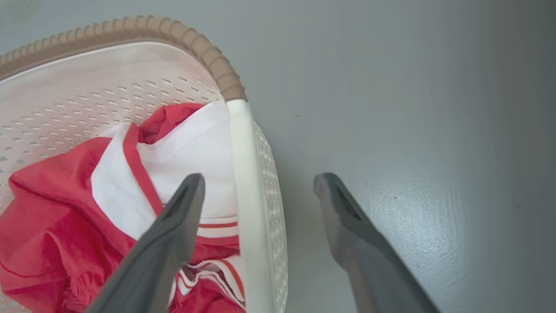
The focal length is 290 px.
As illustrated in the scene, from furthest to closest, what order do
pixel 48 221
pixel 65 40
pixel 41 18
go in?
1. pixel 41 18
2. pixel 48 221
3. pixel 65 40

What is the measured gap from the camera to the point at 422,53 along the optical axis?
0.24 m

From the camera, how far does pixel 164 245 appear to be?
7.6cm

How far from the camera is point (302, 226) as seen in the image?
9.36 inches

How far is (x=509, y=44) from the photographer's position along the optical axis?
0.747 feet

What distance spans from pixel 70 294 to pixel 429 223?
0.29 meters

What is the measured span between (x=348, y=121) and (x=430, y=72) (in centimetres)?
7.4

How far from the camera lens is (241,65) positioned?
26.3 centimetres

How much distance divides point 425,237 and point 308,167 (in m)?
0.10

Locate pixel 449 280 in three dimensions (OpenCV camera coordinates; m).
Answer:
(0.128, 0.093, 0.223)

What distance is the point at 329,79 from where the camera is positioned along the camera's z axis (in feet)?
0.83

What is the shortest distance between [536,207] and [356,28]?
0.19 meters

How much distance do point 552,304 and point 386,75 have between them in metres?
0.20

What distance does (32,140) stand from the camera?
227mm

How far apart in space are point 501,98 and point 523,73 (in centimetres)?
2.4

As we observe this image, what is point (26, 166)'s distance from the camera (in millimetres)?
238

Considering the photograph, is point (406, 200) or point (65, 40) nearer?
point (65, 40)

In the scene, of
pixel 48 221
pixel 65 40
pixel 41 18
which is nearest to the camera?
pixel 65 40

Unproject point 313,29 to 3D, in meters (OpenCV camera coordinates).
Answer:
(0.032, -0.114, 0.261)

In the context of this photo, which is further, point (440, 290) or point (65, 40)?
point (440, 290)

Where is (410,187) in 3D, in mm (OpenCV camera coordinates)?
(104, 24, 235)

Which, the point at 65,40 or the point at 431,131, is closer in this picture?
the point at 65,40

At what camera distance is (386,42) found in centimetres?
24.9
